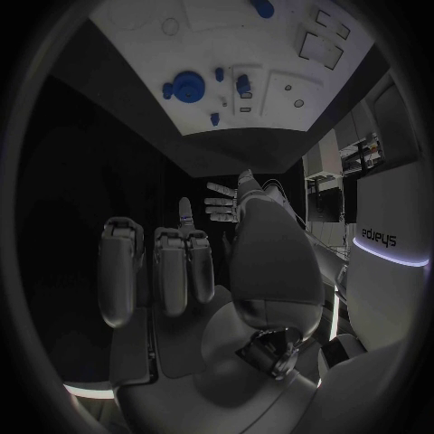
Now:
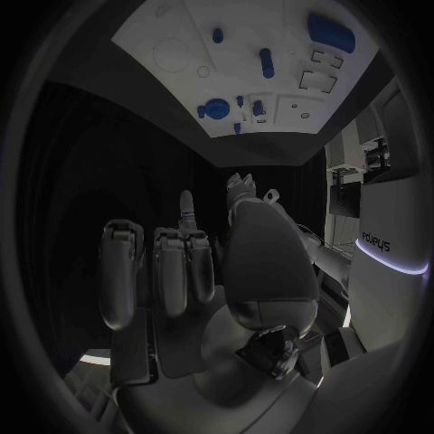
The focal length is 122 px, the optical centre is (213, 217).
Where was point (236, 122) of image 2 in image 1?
[213, 111]
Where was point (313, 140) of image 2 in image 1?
[301, 139]
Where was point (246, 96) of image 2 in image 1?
[228, 69]
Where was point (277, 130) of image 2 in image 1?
[262, 125]
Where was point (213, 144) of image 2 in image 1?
[186, 144]
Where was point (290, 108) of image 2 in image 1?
[283, 90]
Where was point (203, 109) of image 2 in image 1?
[170, 88]
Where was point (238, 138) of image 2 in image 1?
[215, 136]
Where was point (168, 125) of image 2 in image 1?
[129, 115]
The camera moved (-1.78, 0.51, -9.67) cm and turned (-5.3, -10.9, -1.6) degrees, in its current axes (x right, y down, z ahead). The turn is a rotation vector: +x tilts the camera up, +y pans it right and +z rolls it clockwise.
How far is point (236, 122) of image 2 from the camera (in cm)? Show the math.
In image 1: (213, 111)
Lens distortion: too large to triangulate
Depth by eye ≈ 32.2 cm
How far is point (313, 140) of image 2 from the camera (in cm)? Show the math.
In image 1: (301, 139)
Lens distortion: too large to triangulate
Depth by eye ≈ 33.2 cm
